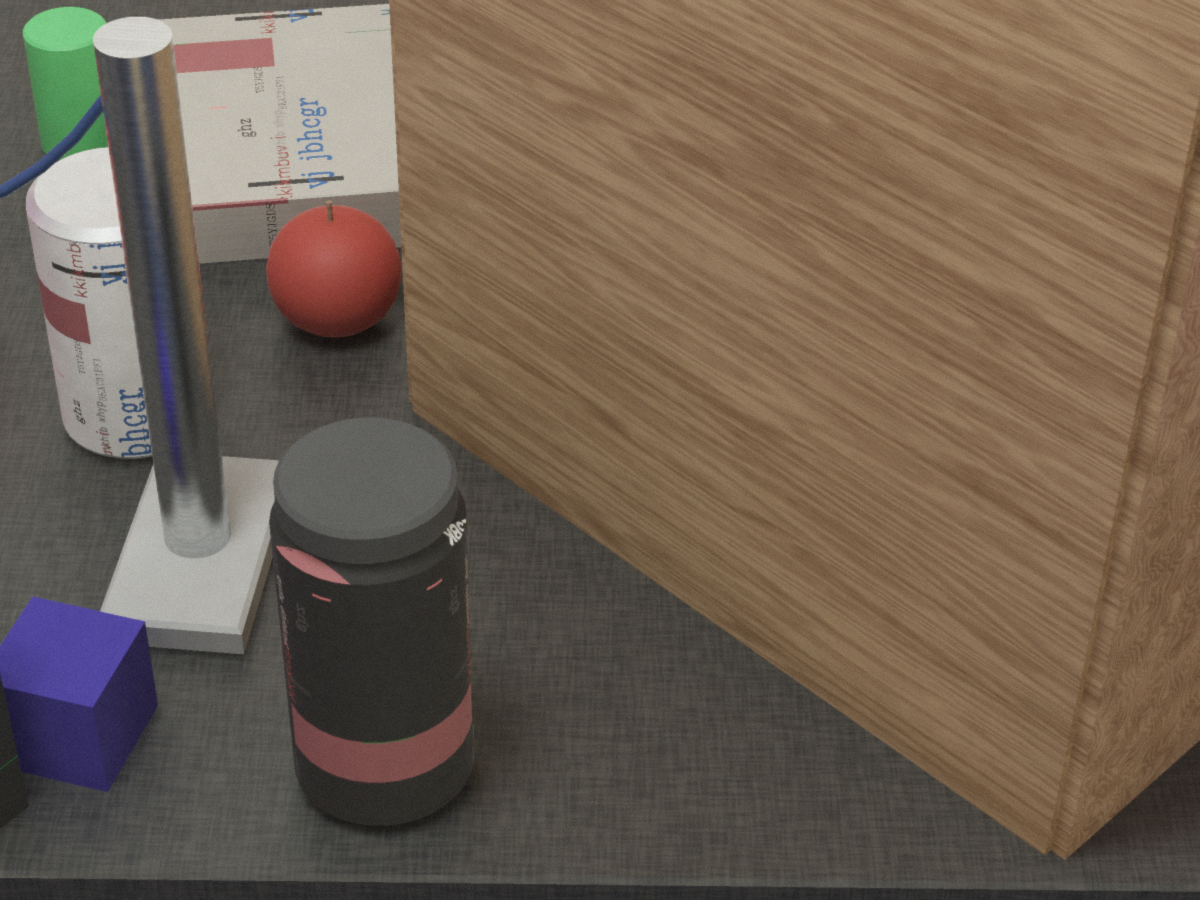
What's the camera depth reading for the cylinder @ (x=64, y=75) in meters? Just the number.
1.185
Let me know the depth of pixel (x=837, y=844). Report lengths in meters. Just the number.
0.893
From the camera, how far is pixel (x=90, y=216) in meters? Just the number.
0.976
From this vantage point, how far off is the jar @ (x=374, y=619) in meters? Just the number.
0.820
